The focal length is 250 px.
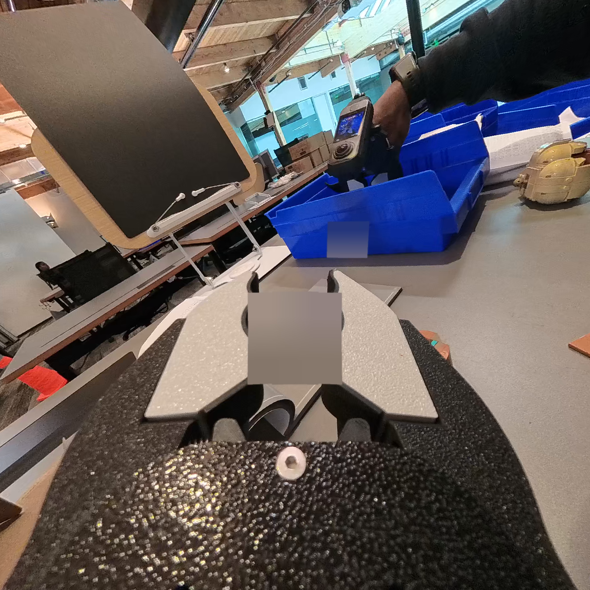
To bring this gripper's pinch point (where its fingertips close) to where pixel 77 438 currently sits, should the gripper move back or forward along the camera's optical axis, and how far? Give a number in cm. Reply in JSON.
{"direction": "back", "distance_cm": 8.7}

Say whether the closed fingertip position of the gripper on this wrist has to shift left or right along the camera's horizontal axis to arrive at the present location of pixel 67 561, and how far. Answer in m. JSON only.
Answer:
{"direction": "left", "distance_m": 0.034}

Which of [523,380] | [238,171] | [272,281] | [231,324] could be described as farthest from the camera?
[238,171]

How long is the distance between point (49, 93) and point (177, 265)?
4.134 feet

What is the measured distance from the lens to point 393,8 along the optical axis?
4748 mm

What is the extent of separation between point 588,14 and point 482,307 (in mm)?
313

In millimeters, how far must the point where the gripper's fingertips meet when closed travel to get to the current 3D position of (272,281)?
309

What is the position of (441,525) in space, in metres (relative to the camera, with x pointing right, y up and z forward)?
(0.025, -0.039, 0.042)

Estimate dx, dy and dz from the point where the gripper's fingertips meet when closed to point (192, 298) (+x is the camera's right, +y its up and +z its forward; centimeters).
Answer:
(-19.0, -1.8, 32.0)

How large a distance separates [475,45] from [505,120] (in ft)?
1.543

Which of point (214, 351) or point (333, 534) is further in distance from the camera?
point (214, 351)

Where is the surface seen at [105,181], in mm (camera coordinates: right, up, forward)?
(-333, 199, 436)

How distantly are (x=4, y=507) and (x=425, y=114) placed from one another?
3.239ft

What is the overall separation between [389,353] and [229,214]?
235.6 centimetres

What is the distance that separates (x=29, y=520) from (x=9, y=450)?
19.7 cm

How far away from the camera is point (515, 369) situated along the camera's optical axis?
0.165 meters

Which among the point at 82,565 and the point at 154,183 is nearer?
the point at 82,565

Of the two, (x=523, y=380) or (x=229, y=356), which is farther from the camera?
(x=523, y=380)

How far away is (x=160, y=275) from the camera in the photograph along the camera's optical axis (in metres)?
1.561

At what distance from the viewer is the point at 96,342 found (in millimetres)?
1479

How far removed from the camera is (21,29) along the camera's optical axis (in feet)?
1.381

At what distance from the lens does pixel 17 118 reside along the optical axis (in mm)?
4121

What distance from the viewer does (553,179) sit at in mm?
274

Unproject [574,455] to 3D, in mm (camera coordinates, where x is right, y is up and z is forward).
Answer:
(138, -79, 123)

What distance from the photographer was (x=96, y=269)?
207.8 centimetres

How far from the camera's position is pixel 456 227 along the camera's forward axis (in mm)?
276

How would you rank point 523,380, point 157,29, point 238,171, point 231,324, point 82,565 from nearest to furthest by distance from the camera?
point 82,565 < point 231,324 < point 523,380 < point 238,171 < point 157,29
